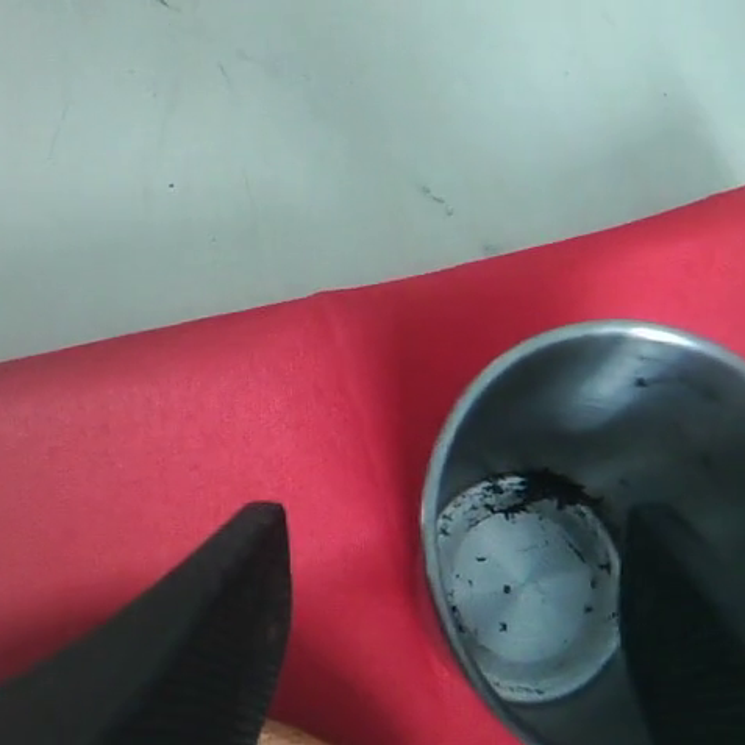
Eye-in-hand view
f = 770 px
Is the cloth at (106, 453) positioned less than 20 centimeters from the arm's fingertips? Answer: yes
